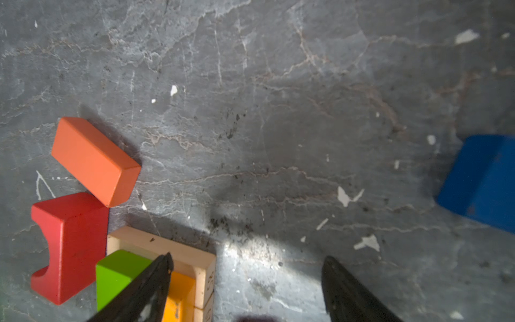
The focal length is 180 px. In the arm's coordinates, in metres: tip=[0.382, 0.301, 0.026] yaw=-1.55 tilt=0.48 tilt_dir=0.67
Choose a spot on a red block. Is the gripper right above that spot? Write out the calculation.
Red block: pixel (72, 217)
Where the gripper would land: (251, 249)
Gap right in the picture ~ -0.111 m
Gap up in the picture ~ 0.016 m
Picture right, in the arm's axes = (cos(yaw), sin(yaw)) = (cos(-1.55), sin(-1.55)) = (0.021, -1.000)
Picture up, in the arm's axes = (-sin(yaw), cos(yaw)) = (1.000, 0.021)
Move = gap right * picture right + gap up * picture up = -0.111 * (0.021, -1.000) + 0.016 * (1.000, 0.021) = (0.014, 0.111) m
Target = tip + move = (0.382, 0.301) + (0.014, 0.111) = (0.396, 0.412) m
Length of the move = sqrt(0.014**2 + 0.111**2) = 0.112 m
Lined up (within 0.02 m)? 0.112 >= 0.02, so no
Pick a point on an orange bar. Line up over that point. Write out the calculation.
Orange bar: pixel (95, 161)
Where the gripper would land: (251, 249)
Gap right in the picture ~ -0.098 m
Gap up in the picture ~ 0.049 m
Picture right, in the arm's axes = (cos(yaw), sin(yaw)) = (cos(-1.55), sin(-1.55)) = (0.021, -1.000)
Picture up, in the arm's axes = (-sin(yaw), cos(yaw)) = (1.000, 0.021)
Move = gap right * picture right + gap up * picture up = -0.098 * (0.021, -1.000) + 0.049 * (1.000, 0.021) = (0.047, 0.099) m
Target = tip + move = (0.382, 0.301) + (0.047, 0.099) = (0.429, 0.400) m
Length of the move = sqrt(0.047**2 + 0.099**2) = 0.110 m
Already lined up (within 0.02 m)? 0.110 >= 0.02, so no
